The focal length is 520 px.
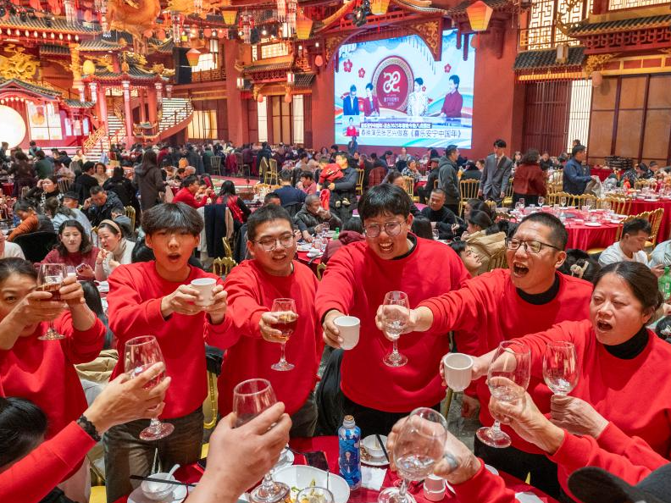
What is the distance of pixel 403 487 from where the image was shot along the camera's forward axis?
148cm

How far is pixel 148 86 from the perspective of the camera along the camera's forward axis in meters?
23.5

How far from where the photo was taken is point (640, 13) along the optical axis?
10990 millimetres

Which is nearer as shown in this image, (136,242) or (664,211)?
(136,242)

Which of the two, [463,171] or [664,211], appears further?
[463,171]

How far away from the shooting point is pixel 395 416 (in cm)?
222

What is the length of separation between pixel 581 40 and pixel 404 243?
12.0m

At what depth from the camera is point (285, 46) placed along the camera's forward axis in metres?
19.4

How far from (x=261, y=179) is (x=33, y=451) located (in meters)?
16.5

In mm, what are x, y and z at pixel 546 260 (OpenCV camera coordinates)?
(804, 34, 1951)

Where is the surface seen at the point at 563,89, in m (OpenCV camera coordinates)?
(5.92, -4.20, 13.26)

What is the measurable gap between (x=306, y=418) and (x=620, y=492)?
1630mm

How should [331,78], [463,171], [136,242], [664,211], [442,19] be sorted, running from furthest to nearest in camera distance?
1. [331,78]
2. [442,19]
3. [463,171]
4. [664,211]
5. [136,242]

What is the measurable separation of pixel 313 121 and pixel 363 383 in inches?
708

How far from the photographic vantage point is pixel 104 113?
23.3 metres

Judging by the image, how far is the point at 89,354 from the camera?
6.57 ft

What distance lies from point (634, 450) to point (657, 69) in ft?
41.2

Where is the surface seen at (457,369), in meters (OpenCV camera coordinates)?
(0.36, 0.35, 1.51)

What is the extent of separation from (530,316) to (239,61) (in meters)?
21.1

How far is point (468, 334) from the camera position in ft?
7.47

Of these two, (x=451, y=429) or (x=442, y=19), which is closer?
(x=451, y=429)

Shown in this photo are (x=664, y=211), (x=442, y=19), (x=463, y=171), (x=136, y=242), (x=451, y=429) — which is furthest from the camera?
(x=442, y=19)

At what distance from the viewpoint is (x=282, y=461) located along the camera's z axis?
5.75 ft
